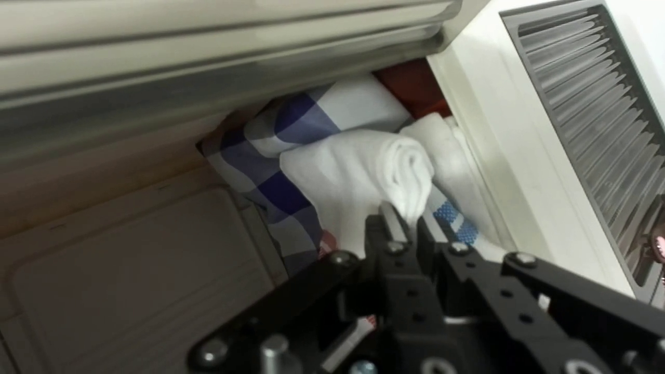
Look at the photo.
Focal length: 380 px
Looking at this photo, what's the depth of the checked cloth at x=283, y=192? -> about 0.315 m
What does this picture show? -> A black robotic gripper is reaching toward a pile of cloths, including a rolled white one and a checked one, in a gap between pale surfaces, with a grey slatted panel to the right.
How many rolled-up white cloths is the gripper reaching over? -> There is one rolled-up white cloth by the gripper.
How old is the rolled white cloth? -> Can't tell from the photo.
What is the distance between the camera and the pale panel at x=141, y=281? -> about 0.352 m
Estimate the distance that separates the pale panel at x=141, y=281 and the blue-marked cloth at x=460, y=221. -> about 0.298 m
